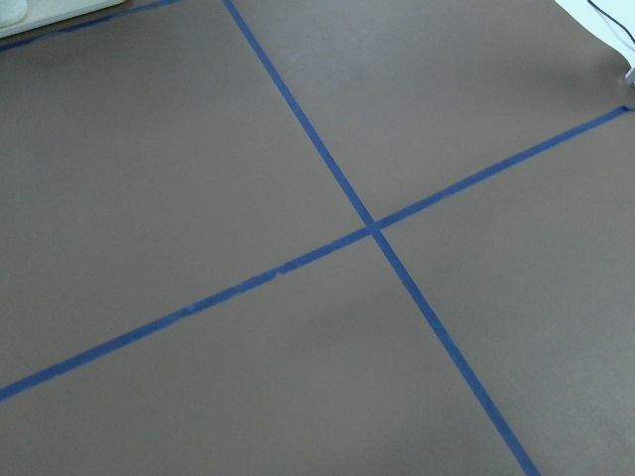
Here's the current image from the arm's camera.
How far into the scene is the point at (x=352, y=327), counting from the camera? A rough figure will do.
In camera coordinates, the point at (x=352, y=327) has a depth of 0.40 metres.
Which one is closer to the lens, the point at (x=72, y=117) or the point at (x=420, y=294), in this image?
Of the two, the point at (x=72, y=117) and the point at (x=420, y=294), the one nearest the camera is the point at (x=420, y=294).
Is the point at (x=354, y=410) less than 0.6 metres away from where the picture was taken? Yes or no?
yes
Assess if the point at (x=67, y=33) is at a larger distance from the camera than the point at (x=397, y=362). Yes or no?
yes
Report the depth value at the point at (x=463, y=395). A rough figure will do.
The z-distance from the camera to the point at (x=463, y=395) is 0.38 metres.
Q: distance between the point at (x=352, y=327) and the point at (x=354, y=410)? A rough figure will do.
A straight line from the point at (x=352, y=327) to the point at (x=354, y=410) would be 0.07 metres long.
